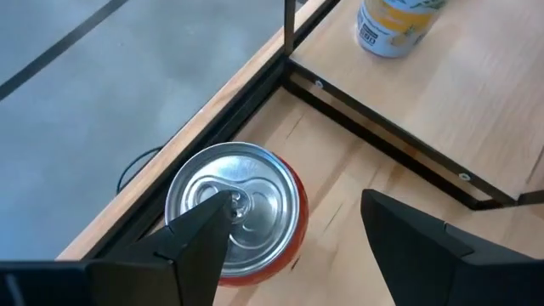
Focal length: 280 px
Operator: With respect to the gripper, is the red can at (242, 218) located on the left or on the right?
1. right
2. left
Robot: 2
